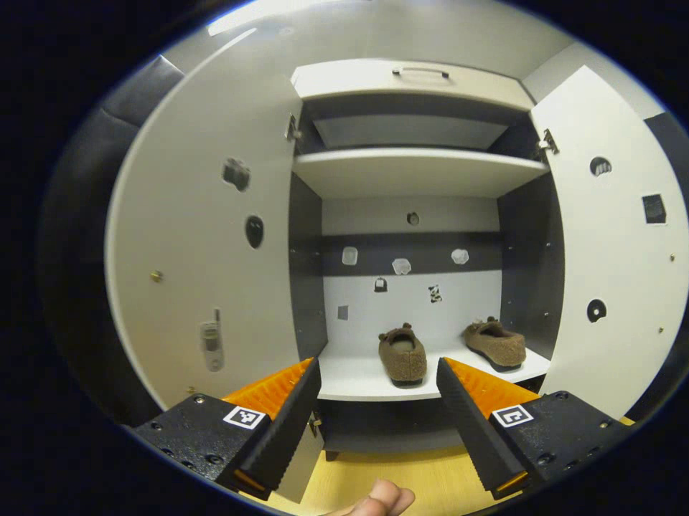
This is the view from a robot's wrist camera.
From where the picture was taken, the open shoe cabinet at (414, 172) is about 0.394 m away.
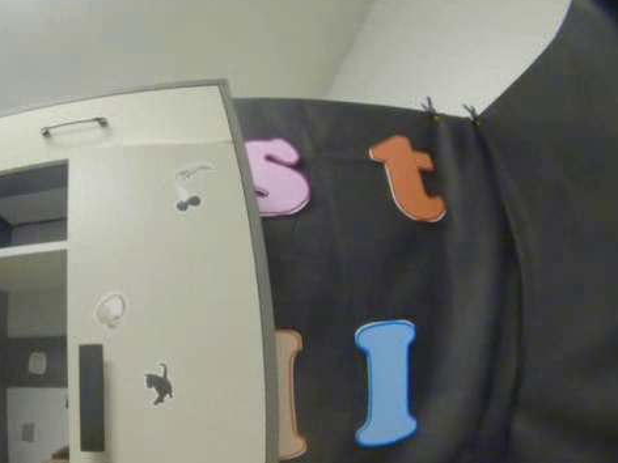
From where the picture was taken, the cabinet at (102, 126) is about 0.643 m away.
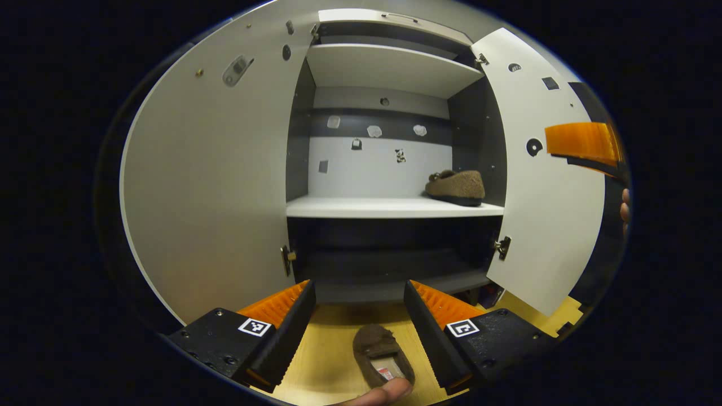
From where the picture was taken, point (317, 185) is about 0.549 m away.
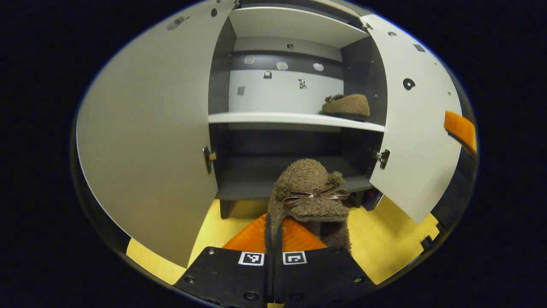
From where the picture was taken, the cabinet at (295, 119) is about 0.264 m away.
